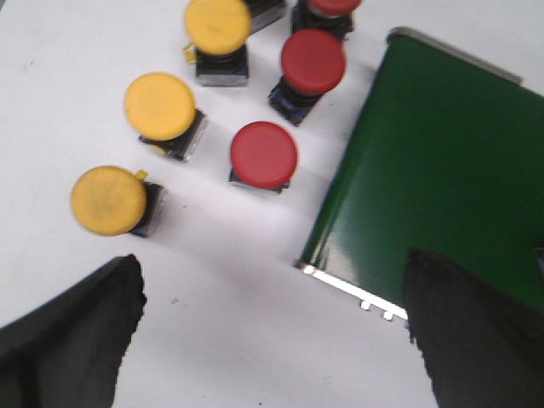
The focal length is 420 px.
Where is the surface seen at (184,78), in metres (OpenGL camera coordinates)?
(-0.065, 0.078, -0.306)

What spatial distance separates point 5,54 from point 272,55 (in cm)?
19.0

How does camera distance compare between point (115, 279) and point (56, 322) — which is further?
point (115, 279)

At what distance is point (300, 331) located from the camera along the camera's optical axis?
292 millimetres

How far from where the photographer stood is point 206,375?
284 millimetres

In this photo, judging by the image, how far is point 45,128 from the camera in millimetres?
294

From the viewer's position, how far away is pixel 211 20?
0.235 metres

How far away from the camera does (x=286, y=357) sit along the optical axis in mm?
289

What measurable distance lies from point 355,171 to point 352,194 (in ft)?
0.044

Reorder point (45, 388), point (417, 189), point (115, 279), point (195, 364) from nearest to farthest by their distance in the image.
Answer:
point (45, 388), point (115, 279), point (417, 189), point (195, 364)

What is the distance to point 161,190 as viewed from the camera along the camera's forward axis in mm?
272

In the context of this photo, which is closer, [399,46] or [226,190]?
[399,46]

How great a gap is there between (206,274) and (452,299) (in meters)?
0.219

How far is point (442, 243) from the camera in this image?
0.235 meters

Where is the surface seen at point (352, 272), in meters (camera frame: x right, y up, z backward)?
(0.044, -0.048, -0.229)

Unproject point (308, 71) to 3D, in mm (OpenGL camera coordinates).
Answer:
(20, 64, -234)

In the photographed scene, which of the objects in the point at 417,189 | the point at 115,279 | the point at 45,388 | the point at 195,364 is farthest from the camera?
the point at 195,364

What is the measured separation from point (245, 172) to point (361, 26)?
16.5 centimetres

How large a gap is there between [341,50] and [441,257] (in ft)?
0.526

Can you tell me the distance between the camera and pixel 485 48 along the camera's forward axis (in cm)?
32.3

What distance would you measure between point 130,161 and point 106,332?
0.716 ft

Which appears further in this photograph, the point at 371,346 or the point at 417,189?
the point at 371,346

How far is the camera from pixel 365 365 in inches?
11.54
